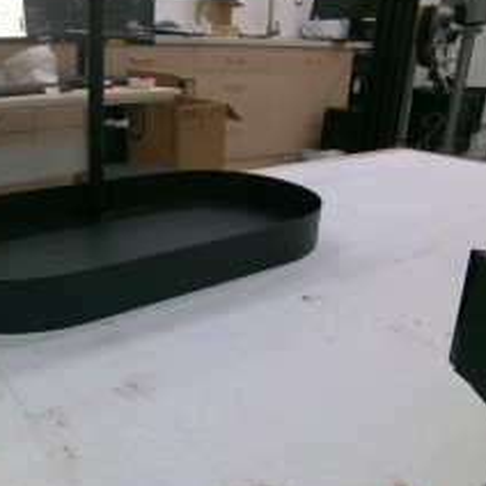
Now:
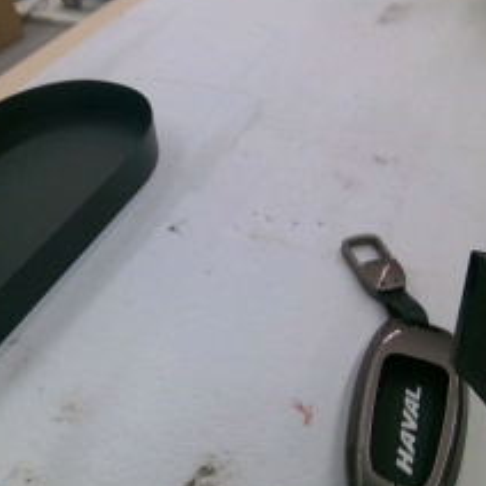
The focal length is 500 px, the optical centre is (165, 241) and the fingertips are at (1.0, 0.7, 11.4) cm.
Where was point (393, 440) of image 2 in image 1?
out of view
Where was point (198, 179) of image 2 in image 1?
[348, 274]
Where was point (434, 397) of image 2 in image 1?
out of view
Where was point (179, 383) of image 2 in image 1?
[258, 412]
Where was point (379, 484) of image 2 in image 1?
out of view
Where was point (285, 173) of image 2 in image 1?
[449, 294]
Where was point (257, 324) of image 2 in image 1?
[373, 398]
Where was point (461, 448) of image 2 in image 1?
out of view
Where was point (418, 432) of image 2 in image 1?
out of view
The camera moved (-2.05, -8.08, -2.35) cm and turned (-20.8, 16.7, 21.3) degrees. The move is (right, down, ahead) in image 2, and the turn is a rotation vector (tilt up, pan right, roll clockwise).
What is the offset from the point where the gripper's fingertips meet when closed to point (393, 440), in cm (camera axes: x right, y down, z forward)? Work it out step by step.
Match in image 1: out of view, so can't triangulate
Depth ≈ 18.9 cm
Right of the camera = (x - centre x) * depth / focal length = (393 - 165) * 18.9 / 500 = 8.6 cm
Down from the camera = (y - centre y) * depth / focal length = (440 - 241) * 18.9 / 500 = 7.5 cm
Offset = (right, down, depth) - fingertips = (8.6, 7.5, 18.9) - (1.0, 0.7, 11.4) = (7.6, 6.8, 7.5) cm
Between the fingers? no
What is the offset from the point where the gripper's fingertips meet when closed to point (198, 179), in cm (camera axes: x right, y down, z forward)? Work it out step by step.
Match in image 1: (348, 274)
Lens distortion: small
With the camera's turn undone = (348, 274) rotated by (20.8, -16.7, -21.3) degrees = (168, 51)
Disparity in y = 51 - 179 = -128 px
Pixels from centre = 51 - 241 = -190 px
Depth = (focal length * move down - pixels from centre * move ahead) / disparity = (500 * (-8.08) - (-190) * (-2.35)) / (-128) = (-4040 - 446.5) / (-128) = -4486.5 / (-128) = 35.1 cm
Right of the camera = (x - centre x) * depth / focal length = (198 - 165) * 35.1 / 500 = 2.3 cm
Down from the camera = (y - centre y) * depth / focal length = (179 - 241) * 35.1 / 500 = -4.4 cm
Offset = (right, down, depth) - fingertips = (2.3, -4.4, 35.1) - (1.0, 0.7, 11.4) = (1.3, -5.1, 23.7) cm
Between the fingers? no
